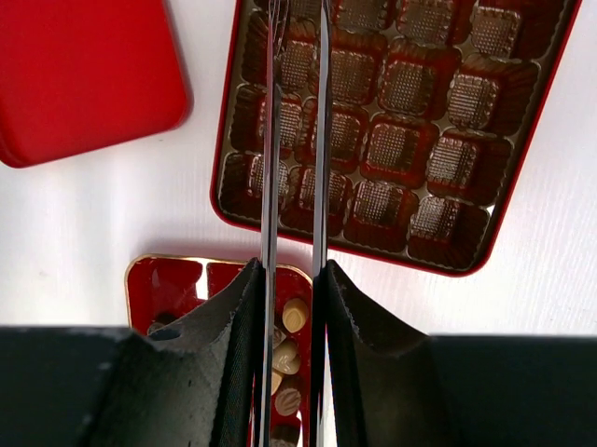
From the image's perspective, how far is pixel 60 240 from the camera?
1.083 ft

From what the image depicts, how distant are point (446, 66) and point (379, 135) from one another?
54 mm

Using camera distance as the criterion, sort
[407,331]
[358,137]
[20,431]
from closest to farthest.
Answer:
[20,431] → [407,331] → [358,137]

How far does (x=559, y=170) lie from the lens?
254 millimetres

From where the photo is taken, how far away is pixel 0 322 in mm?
365

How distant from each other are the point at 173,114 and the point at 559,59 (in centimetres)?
25.1

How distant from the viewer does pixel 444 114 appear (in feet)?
0.72

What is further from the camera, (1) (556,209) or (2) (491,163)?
(1) (556,209)

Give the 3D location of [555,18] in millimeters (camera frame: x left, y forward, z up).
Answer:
(-135, 191, 108)

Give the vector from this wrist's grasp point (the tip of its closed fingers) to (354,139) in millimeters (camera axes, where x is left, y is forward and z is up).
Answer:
(-38, 86, 72)

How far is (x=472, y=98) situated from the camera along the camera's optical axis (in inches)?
8.59

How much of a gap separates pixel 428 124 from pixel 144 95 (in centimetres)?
21.2

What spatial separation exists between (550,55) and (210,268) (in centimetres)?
27.3

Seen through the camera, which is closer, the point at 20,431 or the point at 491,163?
the point at 20,431

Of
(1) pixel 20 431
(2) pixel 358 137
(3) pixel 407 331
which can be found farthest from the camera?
(2) pixel 358 137

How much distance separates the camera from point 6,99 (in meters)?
0.30

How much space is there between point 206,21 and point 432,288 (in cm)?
26.5

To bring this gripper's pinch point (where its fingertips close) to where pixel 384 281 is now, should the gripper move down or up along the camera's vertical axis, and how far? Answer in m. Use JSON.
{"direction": "down", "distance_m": 0.029}

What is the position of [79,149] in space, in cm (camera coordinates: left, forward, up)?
(18.4, 30.3, 6.2)

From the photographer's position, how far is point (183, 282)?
1.048 ft

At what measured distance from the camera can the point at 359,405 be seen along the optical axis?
0.197ft

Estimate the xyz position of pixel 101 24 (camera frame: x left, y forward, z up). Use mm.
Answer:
(151, 274, 151)

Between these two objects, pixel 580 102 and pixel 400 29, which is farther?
pixel 580 102

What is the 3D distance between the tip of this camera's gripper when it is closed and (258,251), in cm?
15.8

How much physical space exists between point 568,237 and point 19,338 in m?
0.32

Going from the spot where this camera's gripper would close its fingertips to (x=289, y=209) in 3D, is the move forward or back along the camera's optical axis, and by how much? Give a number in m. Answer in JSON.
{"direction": "forward", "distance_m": 0.100}

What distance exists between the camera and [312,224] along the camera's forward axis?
0.25 meters
